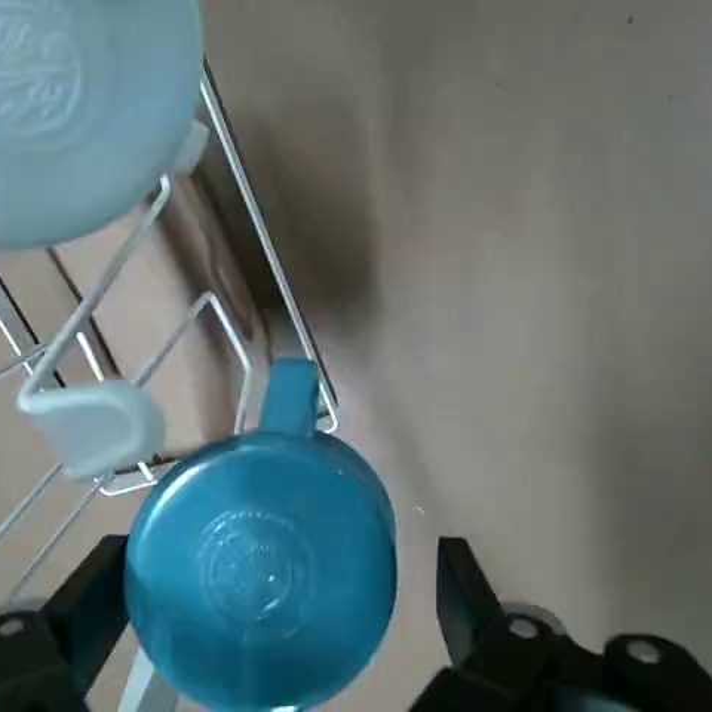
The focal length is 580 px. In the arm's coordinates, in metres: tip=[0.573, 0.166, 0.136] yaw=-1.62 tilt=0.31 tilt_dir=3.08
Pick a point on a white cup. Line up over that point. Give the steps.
White cup: pixel (20, 109)
Spot straight below the gripper: (289, 550)
Offset right in the image: about -0.036 m
Offset up in the image: about 0.110 m
Image right, in the arm's axes = (cos(yaw), sin(yaw)) = (cos(-1.62), sin(-1.62)) = (-0.049, -0.999)
Image up, in the arm's axes = (-sin(yaw), cos(yaw)) = (0.999, -0.049)
Move = offset right * image right + offset up * image up = -0.036 * (-0.049, -0.999) + 0.110 * (0.999, -0.049) = (0.112, 0.031) m
New position = tip + move = (0.573, 0.166) + (0.112, 0.031) = (0.685, 0.197) m
Length of the move = sqrt(0.112^2 + 0.031^2) = 0.116 m
Already lined up (within 0.02 m)? 0.116 >= 0.02, so no
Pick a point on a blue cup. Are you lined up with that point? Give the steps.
Blue cup: pixel (261, 577)
Spot straight below the gripper: (289, 550)
Offset right in the image: about -0.004 m
Offset up in the image: about 0.018 m (measured parallel to the ground, though from here the point appears below the landing spot)
Image right, in the arm's axes = (cos(yaw), sin(yaw)) = (cos(-1.62), sin(-1.62)) = (-0.049, -0.999)
Image up, in the arm's axes = (-sin(yaw), cos(yaw)) = (0.999, -0.049)
Move = offset right * image right + offset up * image up = -0.004 * (-0.049, -0.999) + 0.018 * (0.999, -0.049) = (0.018, 0.003) m
New position = tip + move = (0.573, 0.166) + (0.018, 0.003) = (0.591, 0.169) m
Length of the move = sqrt(0.018^2 + 0.003^2) = 0.018 m
Lined up (within 0.02 m)? 0.018 < 0.02, so yes
